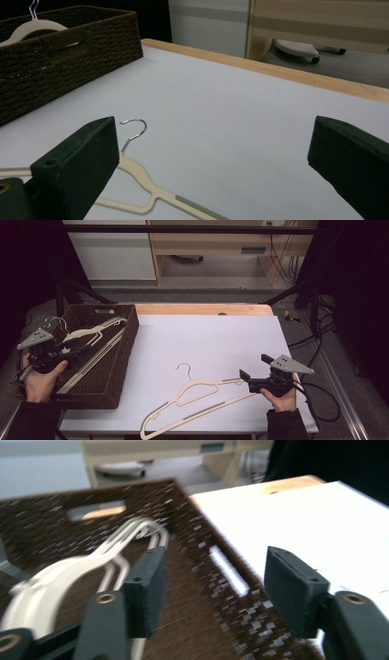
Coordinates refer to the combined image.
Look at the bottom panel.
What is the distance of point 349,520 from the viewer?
0.51 meters

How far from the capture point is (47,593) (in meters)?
0.17

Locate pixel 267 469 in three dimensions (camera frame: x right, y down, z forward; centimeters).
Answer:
(57.1, -63.2, 155.7)

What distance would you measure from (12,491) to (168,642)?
53.64 inches

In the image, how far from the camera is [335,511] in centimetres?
53.5

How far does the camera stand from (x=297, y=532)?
45.4 cm

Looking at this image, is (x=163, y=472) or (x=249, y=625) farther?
(x=163, y=472)

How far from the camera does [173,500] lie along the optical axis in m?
0.35

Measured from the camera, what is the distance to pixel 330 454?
3.850 ft

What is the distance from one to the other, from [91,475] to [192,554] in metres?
1.25

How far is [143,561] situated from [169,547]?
286mm

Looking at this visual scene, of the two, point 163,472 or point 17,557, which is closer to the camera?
point 17,557

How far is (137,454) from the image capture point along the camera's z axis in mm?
1330

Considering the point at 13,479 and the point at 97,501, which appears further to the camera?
the point at 13,479

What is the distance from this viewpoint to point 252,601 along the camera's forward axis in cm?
20.4

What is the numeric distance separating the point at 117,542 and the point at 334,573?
1.270 feet

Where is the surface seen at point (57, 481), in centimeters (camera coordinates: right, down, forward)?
(-81.8, -40.8, 117.5)
